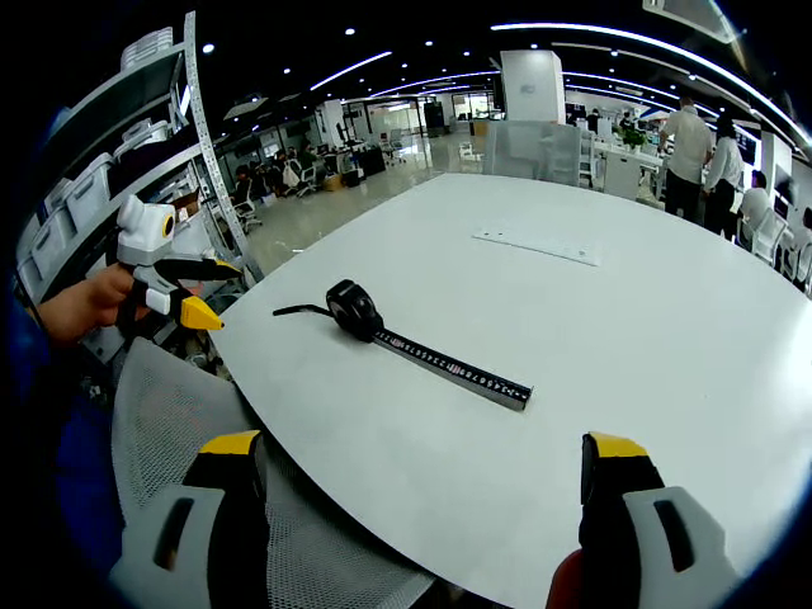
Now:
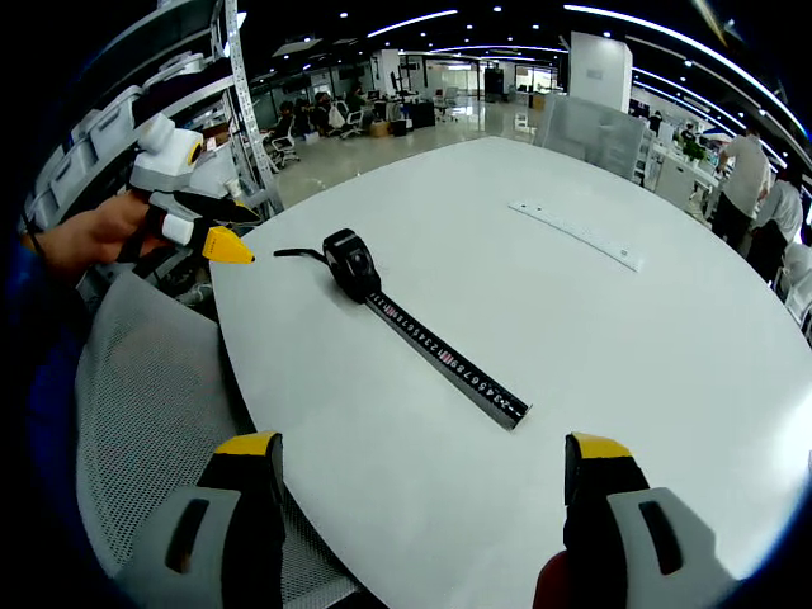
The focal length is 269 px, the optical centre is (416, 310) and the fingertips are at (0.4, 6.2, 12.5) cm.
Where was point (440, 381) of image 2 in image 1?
[452, 387]
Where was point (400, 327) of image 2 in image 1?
[408, 354]
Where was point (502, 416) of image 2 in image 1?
[511, 402]
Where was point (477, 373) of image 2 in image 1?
[483, 374]
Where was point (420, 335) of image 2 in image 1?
[428, 356]
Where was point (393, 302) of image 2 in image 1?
[398, 335]
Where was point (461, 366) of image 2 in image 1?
[468, 372]
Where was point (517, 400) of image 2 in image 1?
[520, 386]
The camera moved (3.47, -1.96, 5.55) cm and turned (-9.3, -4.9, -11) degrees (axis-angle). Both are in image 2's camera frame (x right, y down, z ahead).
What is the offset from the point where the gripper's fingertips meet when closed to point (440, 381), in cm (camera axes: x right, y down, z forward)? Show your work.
Same point in image 1: (452, 387)
Lens distortion: too large to triangulate
Depth by eye ≈ 27.4 cm
Right of the camera ≈ 2.6 cm
Down from the camera ≈ 7.4 cm
Offset = (right, down, depth) − fingertips = (2.6, 7.4, 27.4) − (0.4, 6.2, 12.5) = (2.2, 1.2, 14.9) cm
Between the fingers? no
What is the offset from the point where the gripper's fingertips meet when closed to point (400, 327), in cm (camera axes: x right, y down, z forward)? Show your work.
Same point in image 1: (408, 354)
Lens distortion: small
Corrected for the turn = (408, 354) rotated by (9.3, 4.9, 11) degrees = (427, 310)
Parallax in x = 427 − 400 = 27 px
Pixels from centre = 427 − 416 = 11 px
Depth = (focal length × move right − pixels from centre × move ahead) ÷ parallax = (269 × 3.47 − 11 × 5.55) ÷ 27 = (933.43 − 61.05) ÷ 27 = 872.38 ÷ 27 = 32.3 cm
Right of the camera = (x − centre x) × depth ÷ focal length = (400 − 416) × 32.3 ÷ 269 = -1.9 cm
Down from the camera = (y − centre y) × depth ÷ focal length = (327 − 310) × 32.3 ÷ 269 = 2.0 cm
Offset = (right, down, depth) − fingertips = (-1.9, 2.0, 32.3) − (0.4, 6.2, 12.5) = (-2.3, -4.2, 19.8) cm
Between the fingers? no
